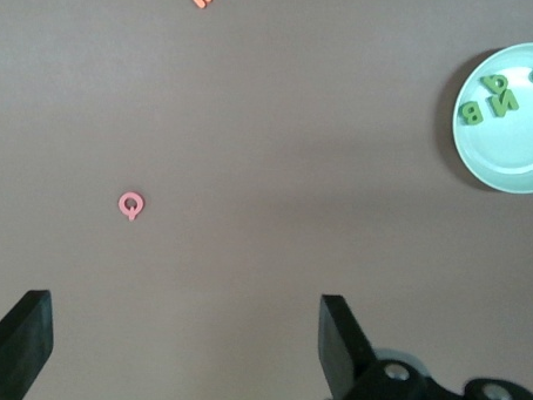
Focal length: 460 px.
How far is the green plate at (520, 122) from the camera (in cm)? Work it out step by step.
Real span ≈ 19.6 cm
Opposite edges: (519, 45), (519, 192)
Span in pixels = 192 − 45 = 147 px
Distance = focal length × real span / span in pixels = 460 × 19.6 / 147 = 61.3 cm
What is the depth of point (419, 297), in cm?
64.7
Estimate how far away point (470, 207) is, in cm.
63.3
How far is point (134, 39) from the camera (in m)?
0.608
